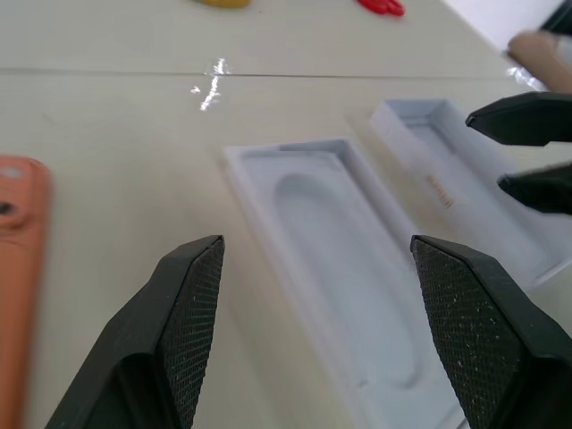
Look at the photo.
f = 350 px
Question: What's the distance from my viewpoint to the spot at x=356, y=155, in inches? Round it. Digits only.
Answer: 10

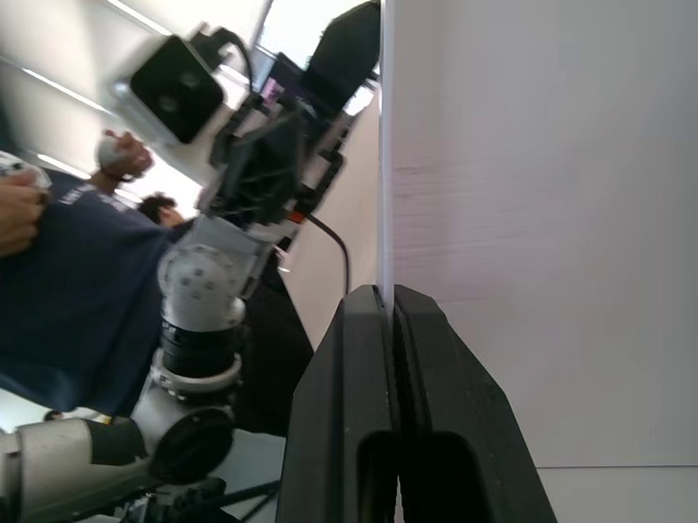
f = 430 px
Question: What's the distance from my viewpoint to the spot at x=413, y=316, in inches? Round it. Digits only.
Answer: 3

